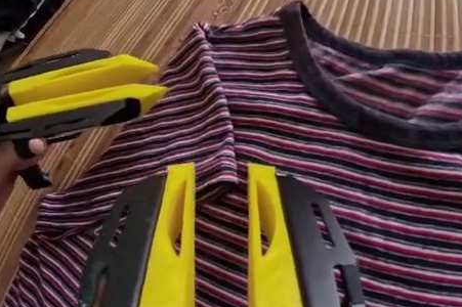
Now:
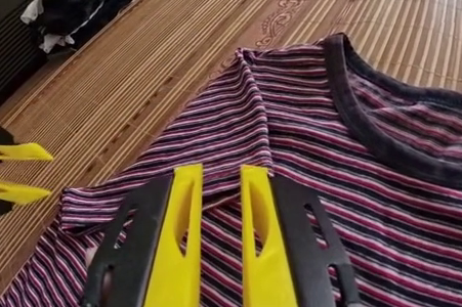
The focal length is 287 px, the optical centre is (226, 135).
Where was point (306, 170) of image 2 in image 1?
[278, 148]
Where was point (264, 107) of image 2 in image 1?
[228, 87]
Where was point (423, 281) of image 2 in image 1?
[409, 244]
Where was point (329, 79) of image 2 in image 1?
[290, 50]
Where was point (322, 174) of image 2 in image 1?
[295, 150]
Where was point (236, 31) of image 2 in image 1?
[190, 3]
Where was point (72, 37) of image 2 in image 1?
[21, 31]
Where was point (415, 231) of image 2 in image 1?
[395, 196]
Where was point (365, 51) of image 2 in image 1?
[326, 13]
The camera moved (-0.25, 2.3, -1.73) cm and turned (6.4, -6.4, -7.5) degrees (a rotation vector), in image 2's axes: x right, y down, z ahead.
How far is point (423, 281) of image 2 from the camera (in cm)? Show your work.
In image 1: (409, 244)
Lens distortion: too large to triangulate
Depth ≈ 29.4 cm
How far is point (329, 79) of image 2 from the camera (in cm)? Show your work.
In image 1: (290, 50)
Lens distortion: too large to triangulate
Depth ≈ 54.7 cm
